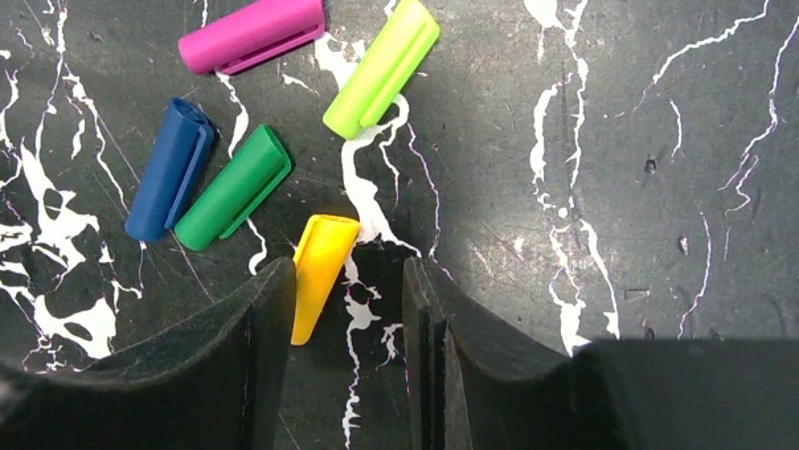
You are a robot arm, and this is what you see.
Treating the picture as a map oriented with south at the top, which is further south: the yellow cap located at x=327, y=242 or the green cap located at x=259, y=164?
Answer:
The green cap
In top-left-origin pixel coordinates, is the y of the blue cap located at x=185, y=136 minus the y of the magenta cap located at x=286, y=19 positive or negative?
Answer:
Positive
